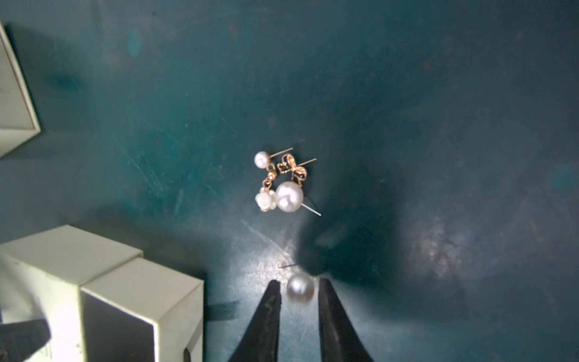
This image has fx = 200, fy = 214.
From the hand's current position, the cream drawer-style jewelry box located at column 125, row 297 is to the left.
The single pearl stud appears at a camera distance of four inches.
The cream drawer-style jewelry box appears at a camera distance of four inches.
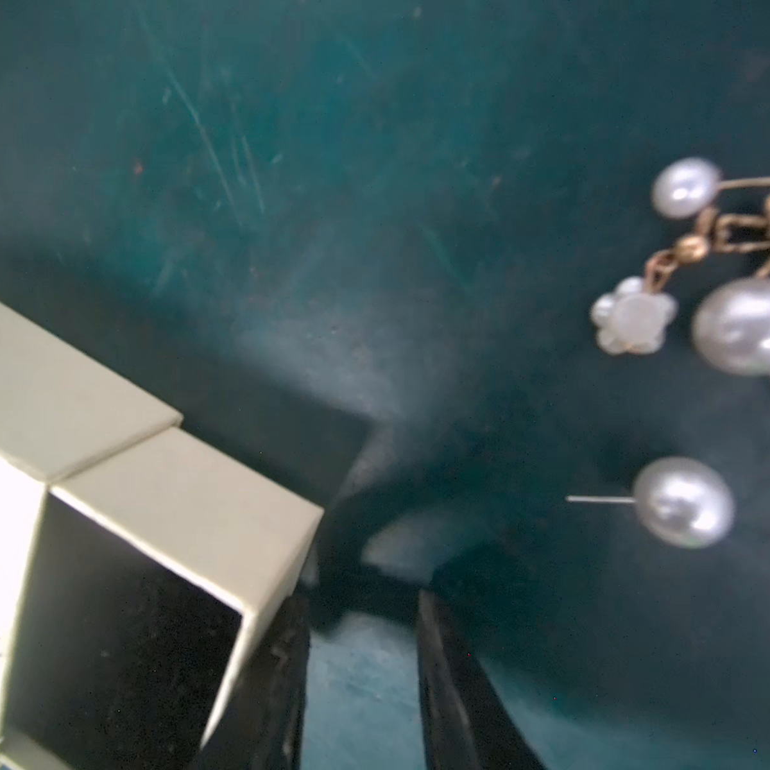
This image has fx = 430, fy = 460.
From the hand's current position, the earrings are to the right.
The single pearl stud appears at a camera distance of three inches.
